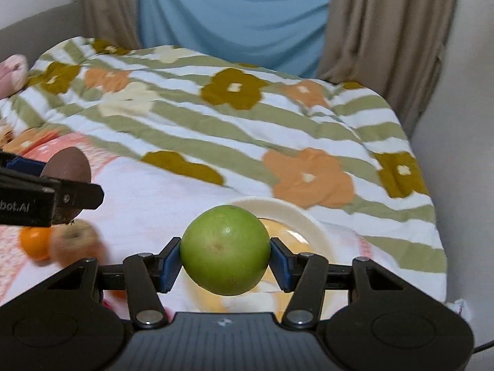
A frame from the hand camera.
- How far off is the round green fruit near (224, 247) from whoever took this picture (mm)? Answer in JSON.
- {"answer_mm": 113}
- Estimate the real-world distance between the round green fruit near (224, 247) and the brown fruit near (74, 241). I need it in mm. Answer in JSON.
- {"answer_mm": 221}
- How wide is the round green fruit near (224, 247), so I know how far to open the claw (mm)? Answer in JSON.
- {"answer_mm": 45}
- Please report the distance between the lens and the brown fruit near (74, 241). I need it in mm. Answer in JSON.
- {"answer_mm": 250}
